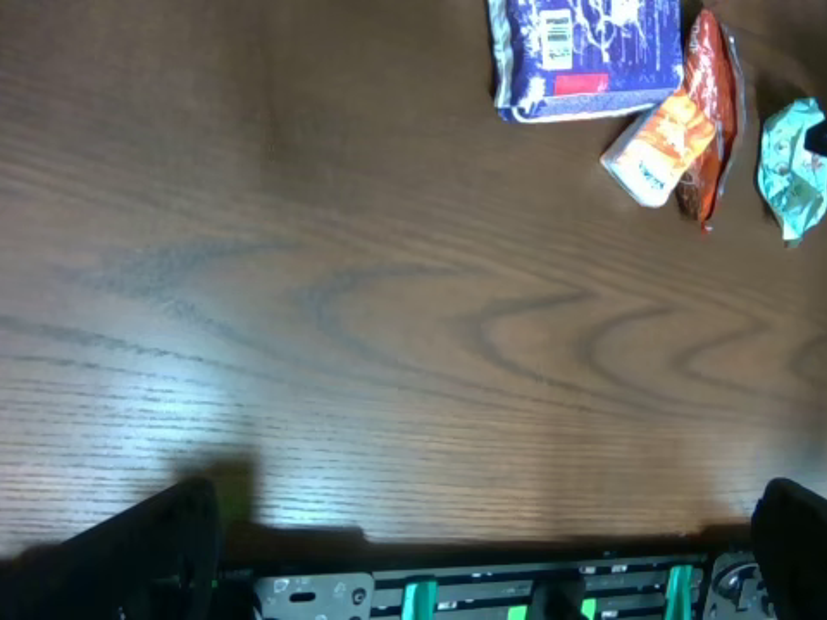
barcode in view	Yes.
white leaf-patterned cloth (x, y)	Not in the image.
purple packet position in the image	(590, 50)
